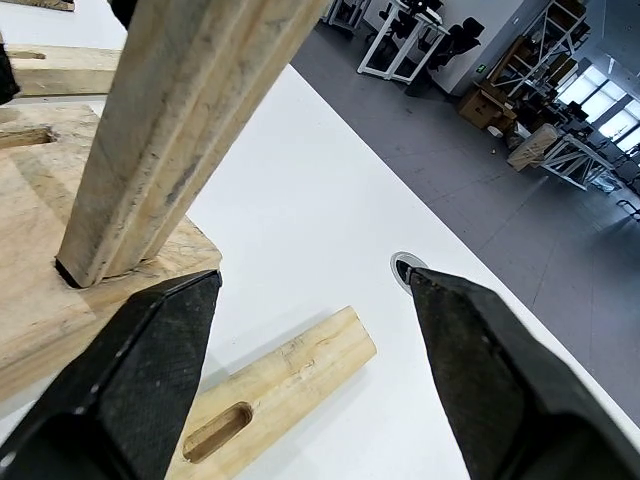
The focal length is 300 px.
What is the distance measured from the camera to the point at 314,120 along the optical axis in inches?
15.84

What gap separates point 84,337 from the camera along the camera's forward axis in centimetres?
13.1

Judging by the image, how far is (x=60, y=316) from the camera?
12.5cm

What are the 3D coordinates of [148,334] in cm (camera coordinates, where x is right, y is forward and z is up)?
(-3.4, 6.3, -1.5)

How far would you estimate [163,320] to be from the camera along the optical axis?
0.069 m

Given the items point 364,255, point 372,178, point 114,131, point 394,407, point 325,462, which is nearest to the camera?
point 114,131

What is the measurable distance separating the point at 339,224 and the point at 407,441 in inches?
7.25

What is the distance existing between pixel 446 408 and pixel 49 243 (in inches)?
6.86

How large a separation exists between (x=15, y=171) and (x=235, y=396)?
0.519ft

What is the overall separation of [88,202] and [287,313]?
12.8cm

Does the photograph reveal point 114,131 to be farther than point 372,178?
No

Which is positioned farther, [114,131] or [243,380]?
[243,380]

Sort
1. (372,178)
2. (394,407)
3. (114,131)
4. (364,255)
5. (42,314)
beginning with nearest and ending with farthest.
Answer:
1. (114,131)
2. (42,314)
3. (394,407)
4. (364,255)
5. (372,178)

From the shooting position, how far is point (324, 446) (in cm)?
16.8

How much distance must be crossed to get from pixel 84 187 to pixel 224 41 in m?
0.075

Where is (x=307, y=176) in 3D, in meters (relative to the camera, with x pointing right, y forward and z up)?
(-0.009, 0.318, 0.087)

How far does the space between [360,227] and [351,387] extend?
16.2 cm

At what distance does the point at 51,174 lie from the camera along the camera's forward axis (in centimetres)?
16.0

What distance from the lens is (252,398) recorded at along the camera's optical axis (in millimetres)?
147

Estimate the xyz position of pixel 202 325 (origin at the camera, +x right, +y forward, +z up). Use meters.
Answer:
(-0.034, 0.090, -0.019)

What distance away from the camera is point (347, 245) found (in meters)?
0.281

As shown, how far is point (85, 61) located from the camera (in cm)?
22.7
